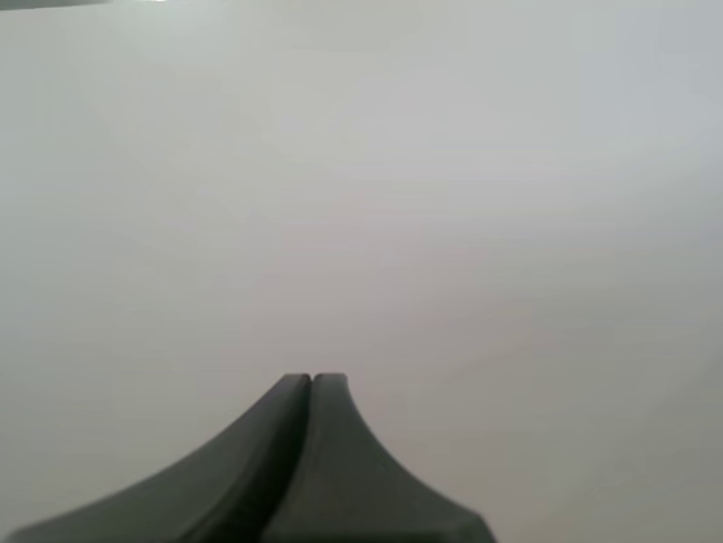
Input: How far apart, point to point, are the surface at (162, 366) and the surface at (645, 533)?
Output: around 541 mm
Input: How far apart, point to point, are the surface at (638, 508) and the surface at (706, 82)?
Output: around 464 mm
Input: How far apart, point to point, are the surface at (597, 453) and the surface at (51, 102)?
Output: around 700 mm
Input: From this vantage point, how far off is the surface at (597, 453)?
Output: around 524 mm
